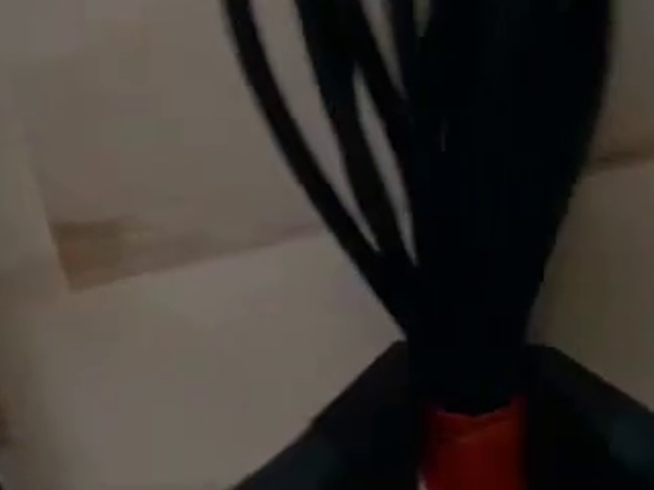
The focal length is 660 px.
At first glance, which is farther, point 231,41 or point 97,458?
point 97,458

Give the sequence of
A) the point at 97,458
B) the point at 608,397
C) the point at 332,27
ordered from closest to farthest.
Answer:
the point at 608,397 < the point at 332,27 < the point at 97,458

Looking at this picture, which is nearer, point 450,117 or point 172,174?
point 450,117

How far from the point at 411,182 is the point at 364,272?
18 millimetres

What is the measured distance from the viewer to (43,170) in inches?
5.24

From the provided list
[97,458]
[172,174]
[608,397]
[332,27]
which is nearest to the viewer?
[608,397]

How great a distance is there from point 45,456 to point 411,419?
0.335 feet

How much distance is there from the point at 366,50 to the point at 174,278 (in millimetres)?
56

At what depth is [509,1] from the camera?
87mm

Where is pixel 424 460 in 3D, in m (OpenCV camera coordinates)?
(0.014, 0.031, 0.093)

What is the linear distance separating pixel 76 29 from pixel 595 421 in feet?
0.351

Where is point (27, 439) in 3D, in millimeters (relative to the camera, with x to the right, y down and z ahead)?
(-64, 42, 151)

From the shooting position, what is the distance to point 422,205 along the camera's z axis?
0.094m

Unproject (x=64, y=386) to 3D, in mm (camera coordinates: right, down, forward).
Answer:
(-53, 29, 143)

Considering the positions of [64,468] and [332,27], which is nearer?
[332,27]

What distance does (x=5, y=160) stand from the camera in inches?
5.38

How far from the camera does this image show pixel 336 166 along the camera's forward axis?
109 millimetres

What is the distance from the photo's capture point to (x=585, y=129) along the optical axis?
9.2 centimetres

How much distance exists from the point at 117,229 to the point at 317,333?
43 millimetres

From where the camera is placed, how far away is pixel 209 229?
0.398ft

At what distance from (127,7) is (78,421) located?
0.083m

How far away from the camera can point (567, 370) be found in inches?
3.46

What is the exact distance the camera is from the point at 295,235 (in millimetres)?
115
